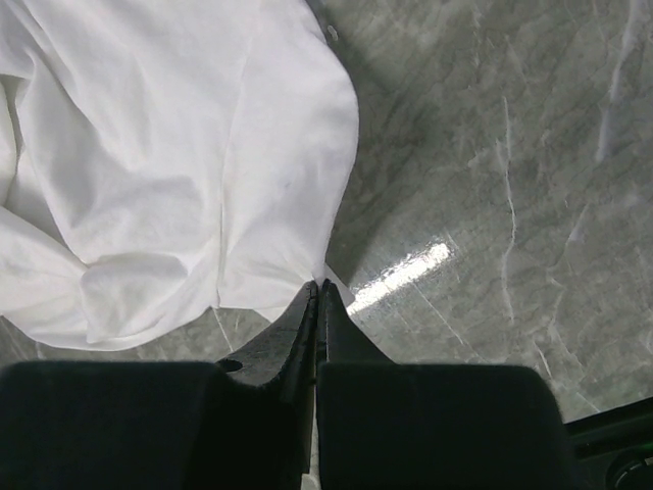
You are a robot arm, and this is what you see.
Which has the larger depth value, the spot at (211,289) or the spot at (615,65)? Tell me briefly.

The spot at (211,289) is more distant.

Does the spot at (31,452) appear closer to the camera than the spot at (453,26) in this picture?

Yes

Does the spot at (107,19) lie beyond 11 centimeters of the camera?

Yes

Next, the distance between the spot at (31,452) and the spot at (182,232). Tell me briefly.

The distance is about 27.6 centimeters.

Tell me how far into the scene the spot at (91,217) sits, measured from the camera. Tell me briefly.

It's 29.5 centimeters away.

